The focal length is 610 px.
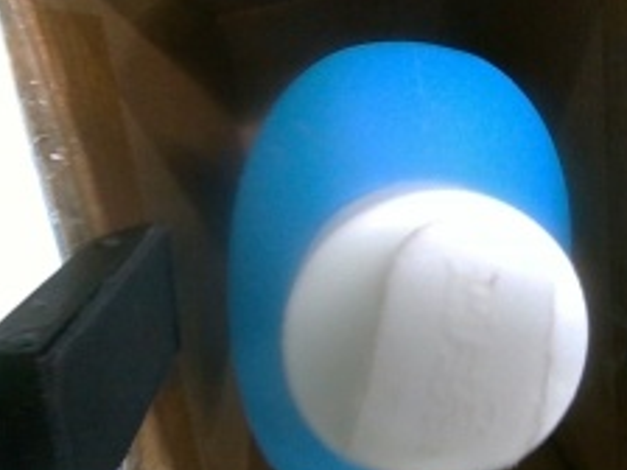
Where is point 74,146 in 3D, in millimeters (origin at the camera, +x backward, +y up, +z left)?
(-94, 13, 36)

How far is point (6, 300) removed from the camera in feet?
0.91

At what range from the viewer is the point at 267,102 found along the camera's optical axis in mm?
243

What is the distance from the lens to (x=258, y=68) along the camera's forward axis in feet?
0.79

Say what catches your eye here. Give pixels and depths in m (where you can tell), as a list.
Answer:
- white cap [435, 334]: 0.070 m
- blue bottle [396, 160]

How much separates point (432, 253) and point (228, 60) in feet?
0.61

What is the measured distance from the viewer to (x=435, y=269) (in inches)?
2.72

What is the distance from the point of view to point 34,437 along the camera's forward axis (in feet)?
0.21

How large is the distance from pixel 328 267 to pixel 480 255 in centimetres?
1.8

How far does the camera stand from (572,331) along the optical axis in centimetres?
8.2

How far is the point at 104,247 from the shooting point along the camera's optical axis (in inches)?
3.48

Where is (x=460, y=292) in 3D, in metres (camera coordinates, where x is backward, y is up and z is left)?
(-0.069, -0.007, -0.017)

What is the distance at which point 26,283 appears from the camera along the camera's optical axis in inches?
10.80
